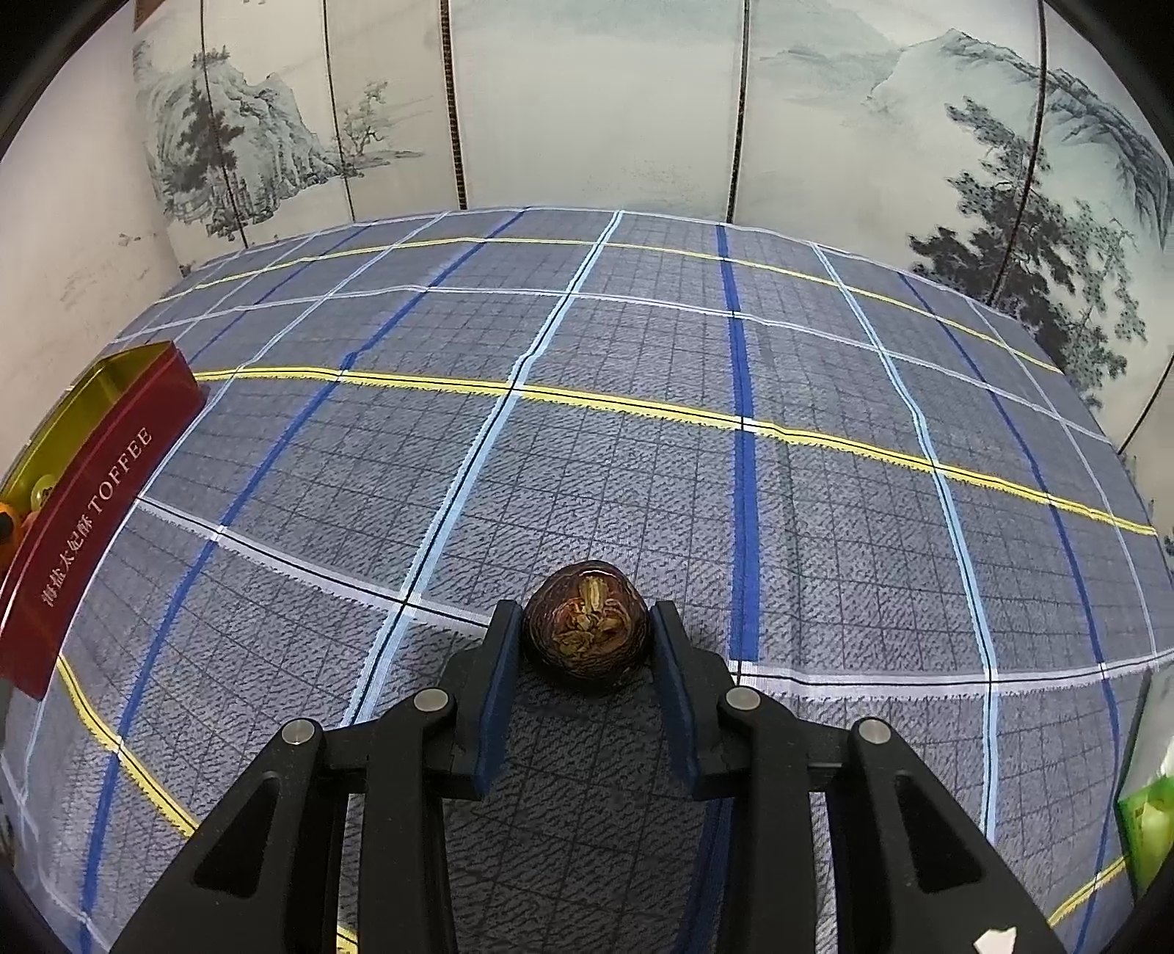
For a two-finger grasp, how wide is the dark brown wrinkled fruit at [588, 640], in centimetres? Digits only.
3.3
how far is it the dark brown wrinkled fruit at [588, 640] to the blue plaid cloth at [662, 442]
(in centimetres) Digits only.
9.7
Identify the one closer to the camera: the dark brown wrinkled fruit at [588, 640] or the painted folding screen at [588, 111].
dark brown wrinkled fruit
